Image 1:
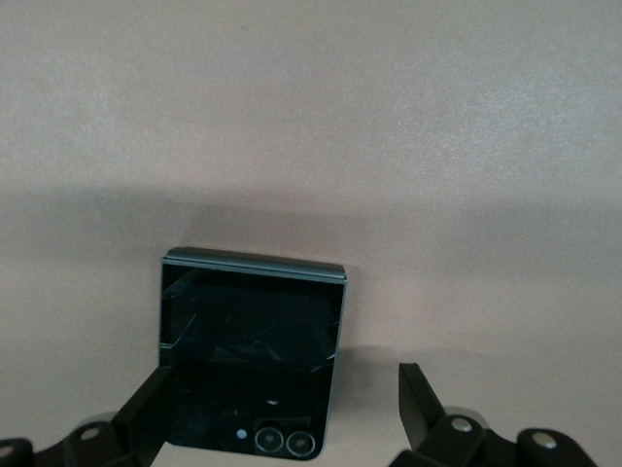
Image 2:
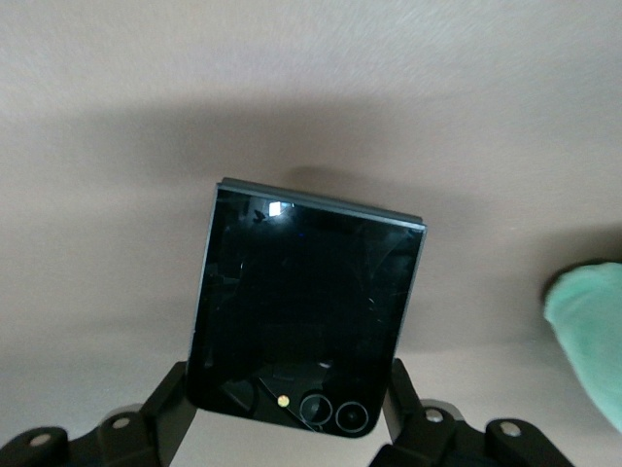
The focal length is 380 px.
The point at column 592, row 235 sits 15.7 cm from the camera.
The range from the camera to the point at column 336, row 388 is 13.4 cm.
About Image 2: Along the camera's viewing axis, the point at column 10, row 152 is 15.3 cm out.
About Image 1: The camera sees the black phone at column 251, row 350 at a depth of 15.1 cm.
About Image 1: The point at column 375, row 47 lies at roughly 14.3 cm from the camera.
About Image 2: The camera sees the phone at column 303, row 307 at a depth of 13.0 cm.
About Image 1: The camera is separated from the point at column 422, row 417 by 11.6 cm.
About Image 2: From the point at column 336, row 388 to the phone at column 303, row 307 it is 3.3 cm.
